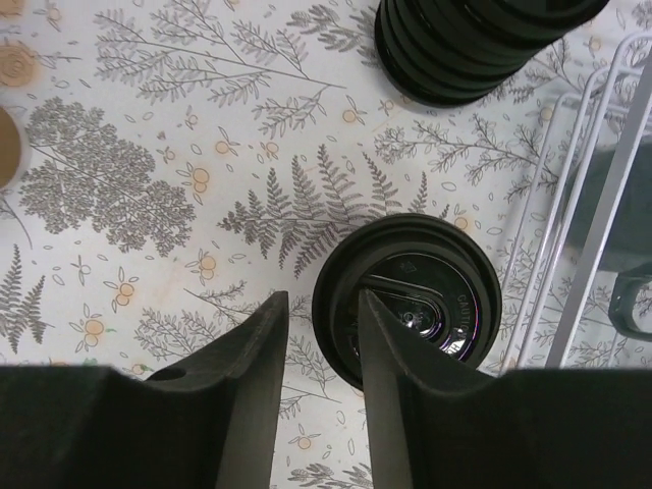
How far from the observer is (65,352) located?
0.932 ft

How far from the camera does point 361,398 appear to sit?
0.956 feet

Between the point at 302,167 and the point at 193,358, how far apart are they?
20.2 cm

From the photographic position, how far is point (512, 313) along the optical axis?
285 millimetres

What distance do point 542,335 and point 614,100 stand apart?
170 millimetres

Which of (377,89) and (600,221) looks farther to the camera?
(377,89)

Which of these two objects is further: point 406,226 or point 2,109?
point 2,109

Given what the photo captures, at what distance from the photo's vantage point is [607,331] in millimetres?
288

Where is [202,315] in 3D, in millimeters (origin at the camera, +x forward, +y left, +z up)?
(283, 88, -47)

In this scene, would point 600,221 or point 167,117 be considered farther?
point 167,117

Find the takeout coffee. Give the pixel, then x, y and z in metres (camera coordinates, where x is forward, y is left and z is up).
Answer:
(428, 270), at (0.173, -0.044, -0.009)

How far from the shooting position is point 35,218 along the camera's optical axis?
27.3 centimetres

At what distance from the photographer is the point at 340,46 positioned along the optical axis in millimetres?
264

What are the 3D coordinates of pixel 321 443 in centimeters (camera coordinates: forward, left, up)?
(29.5, 0.4, -14.4)

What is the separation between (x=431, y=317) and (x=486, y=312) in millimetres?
24

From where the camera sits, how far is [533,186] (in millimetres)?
275

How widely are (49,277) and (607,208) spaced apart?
33.3 cm

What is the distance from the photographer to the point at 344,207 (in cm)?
27.6
